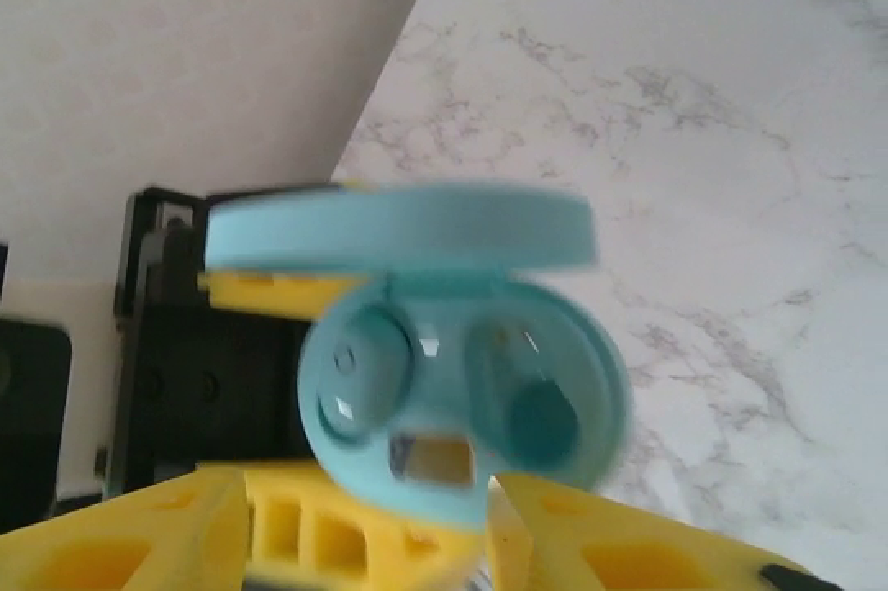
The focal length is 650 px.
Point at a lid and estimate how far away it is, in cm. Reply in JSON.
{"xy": [456, 226], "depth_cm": 7.3}
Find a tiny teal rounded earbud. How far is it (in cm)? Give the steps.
Pixel: (366, 385)
Opposite edges: (332, 363), (405, 390)
Apparent size = √((405 − 332)² + (390 − 363)²) = 78 px
True size ≈ 1.4 cm
Distance from the camera = focal length × true size / apparent size = 650 × 1.4 / 78 = 11.7 cm
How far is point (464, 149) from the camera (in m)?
0.584
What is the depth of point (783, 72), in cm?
39.6
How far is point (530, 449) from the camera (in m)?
0.097
